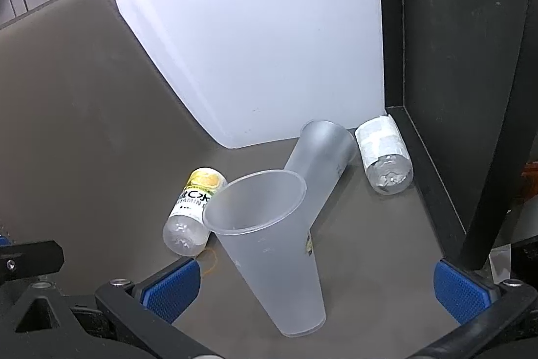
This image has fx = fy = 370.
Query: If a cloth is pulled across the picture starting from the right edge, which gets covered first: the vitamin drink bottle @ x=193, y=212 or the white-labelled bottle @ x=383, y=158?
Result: the white-labelled bottle
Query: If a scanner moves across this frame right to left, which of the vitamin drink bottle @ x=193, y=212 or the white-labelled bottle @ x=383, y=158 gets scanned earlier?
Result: the white-labelled bottle
